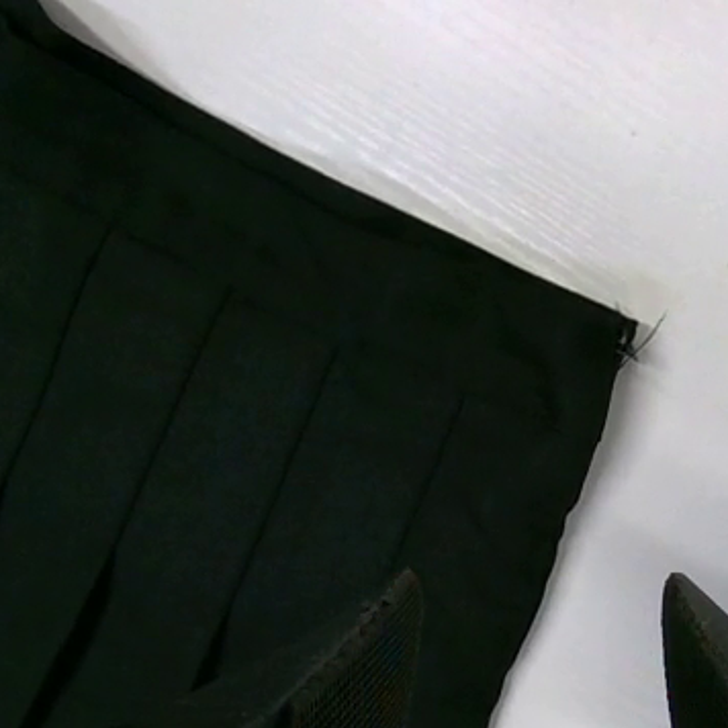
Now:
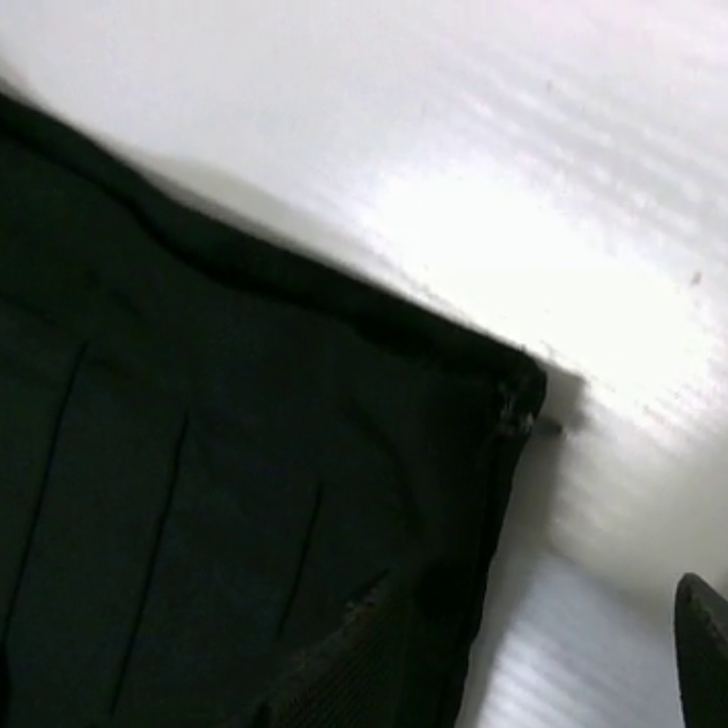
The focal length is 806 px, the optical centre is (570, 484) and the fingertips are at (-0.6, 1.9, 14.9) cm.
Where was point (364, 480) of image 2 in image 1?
[502, 391]
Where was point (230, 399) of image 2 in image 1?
[381, 331]
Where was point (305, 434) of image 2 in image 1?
[450, 358]
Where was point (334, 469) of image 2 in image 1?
[474, 384]
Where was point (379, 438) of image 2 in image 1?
[522, 359]
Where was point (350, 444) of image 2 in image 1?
[494, 364]
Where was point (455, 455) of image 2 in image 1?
[584, 370]
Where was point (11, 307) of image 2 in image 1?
[158, 256]
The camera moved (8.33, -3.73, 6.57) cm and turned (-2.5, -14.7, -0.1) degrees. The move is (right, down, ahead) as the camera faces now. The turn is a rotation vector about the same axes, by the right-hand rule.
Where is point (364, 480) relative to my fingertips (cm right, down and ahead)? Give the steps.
In image 1: (502, 391)
Lens distortion: small
Corrected for the turn = (502, 391) rotated by (2.5, 14.7, 0.1) degrees = (711, 354)
Shift in x = 711 - 364 = 347 px
Pixels from centre = 711 - 570 = 141 px
Depth = (focal length * move right - pixels from centre * move ahead) / shift = (806 * 8.33 - 141 * 6.57) / 347 = (6713.98 - 926.37) / 347 = 5787.61 / 347 = 16.7 cm
Right of the camera = (x - centre x) * depth / focal length = (364 - 570) * 16.7 / 806 = -4.3 cm
Down from the camera = (y - centre y) * depth / focal length = (480 - 484) * 16.7 / 806 = -0.1 cm
Offset = (right, down, depth) - fingertips = (-4.3, -0.1, 16.7) - (-0.6, 1.9, 14.9) = (-3.7, -2.0, 1.8) cm
Between the fingers? no
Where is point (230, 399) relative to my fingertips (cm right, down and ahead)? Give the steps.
In image 1: (381, 331)
Lens distortion: small
Corrected for the turn = (381, 331) rotated by (2.5, 14.7, 0.1) degrees = (591, 298)
Shift in x = 591 - 230 = 361 px
Pixels from centre = 591 - 570 = 21 px
Depth = (focal length * move right - pixels from centre * move ahead) / shift = (806 * 8.33 - 21 * 6.57) / 361 = (6713.98 - 137.97) / 361 = 6576.01 / 361 = 18.2 cm
Right of the camera = (x - centre x) * depth / focal length = (230 - 570) * 18.2 / 806 = -7.7 cm
Down from the camera = (y - centre y) * depth / focal length = (399 - 484) * 18.2 / 806 = -1.9 cm
Offset = (right, down, depth) - fingertips = (-7.7, -1.9, 18.2) - (-0.6, 1.9, 14.9) = (-7.1, -3.8, 3.3) cm
Between the fingers? no
